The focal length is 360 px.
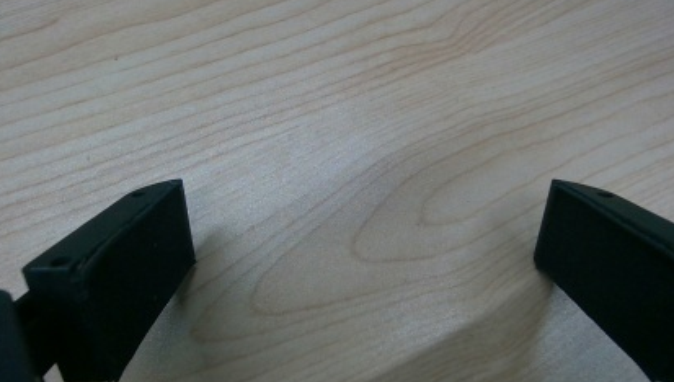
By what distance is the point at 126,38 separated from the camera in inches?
5.09

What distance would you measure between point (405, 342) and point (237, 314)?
44mm

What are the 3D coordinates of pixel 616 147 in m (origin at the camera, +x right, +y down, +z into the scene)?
(0.090, -0.014, 0.114)

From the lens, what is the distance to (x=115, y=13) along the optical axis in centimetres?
13.4

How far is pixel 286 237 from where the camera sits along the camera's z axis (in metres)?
0.101

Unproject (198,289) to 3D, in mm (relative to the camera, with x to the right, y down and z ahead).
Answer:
(-37, 27, 95)

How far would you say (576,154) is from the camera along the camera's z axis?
0.113 meters

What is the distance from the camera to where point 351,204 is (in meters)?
0.105

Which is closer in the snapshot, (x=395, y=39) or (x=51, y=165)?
(x=51, y=165)

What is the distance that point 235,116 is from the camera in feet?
0.382

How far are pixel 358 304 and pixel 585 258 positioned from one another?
0.053 m

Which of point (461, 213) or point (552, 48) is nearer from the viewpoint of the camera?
point (461, 213)

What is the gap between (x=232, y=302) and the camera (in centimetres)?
9.4

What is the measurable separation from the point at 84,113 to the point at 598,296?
5.96 inches

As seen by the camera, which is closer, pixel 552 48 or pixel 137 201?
pixel 137 201

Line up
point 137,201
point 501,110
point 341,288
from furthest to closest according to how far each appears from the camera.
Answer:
point 501,110, point 341,288, point 137,201

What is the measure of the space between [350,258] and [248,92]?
0.216 ft

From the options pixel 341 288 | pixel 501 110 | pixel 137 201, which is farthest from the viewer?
pixel 501 110

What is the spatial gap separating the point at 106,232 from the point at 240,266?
4.1 centimetres

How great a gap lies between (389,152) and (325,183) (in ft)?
0.074

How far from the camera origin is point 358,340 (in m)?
0.091

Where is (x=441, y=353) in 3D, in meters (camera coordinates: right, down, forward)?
(0.026, 0.041, 0.090)

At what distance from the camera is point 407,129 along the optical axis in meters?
0.115
